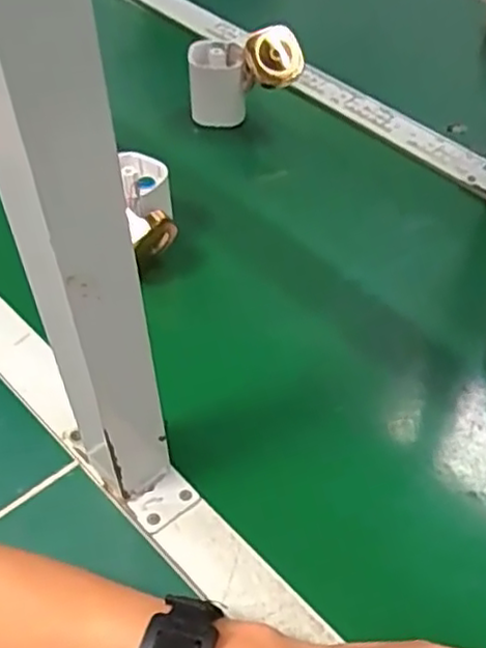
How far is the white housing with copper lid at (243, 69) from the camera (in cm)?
69.2
